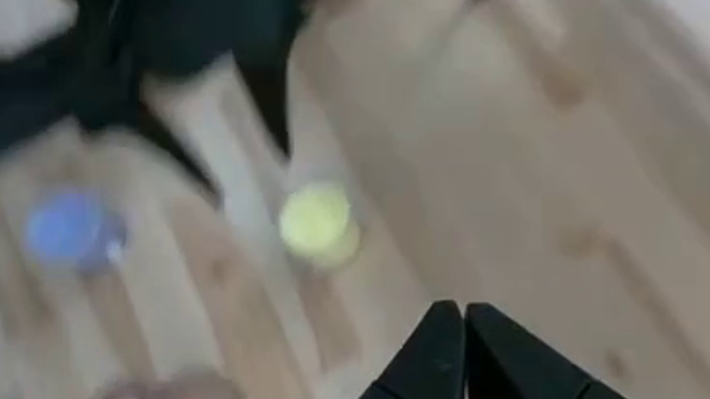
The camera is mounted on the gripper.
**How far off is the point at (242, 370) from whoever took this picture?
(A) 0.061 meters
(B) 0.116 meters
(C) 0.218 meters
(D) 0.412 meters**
D

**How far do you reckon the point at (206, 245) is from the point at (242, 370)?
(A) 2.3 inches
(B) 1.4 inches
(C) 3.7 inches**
C

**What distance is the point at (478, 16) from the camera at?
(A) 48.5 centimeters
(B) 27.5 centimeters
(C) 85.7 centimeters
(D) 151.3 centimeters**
A

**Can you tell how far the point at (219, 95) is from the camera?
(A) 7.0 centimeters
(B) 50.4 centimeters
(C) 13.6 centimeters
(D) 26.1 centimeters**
B

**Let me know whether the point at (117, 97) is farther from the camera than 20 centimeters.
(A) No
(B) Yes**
B

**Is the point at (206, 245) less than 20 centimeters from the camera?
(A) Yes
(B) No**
B

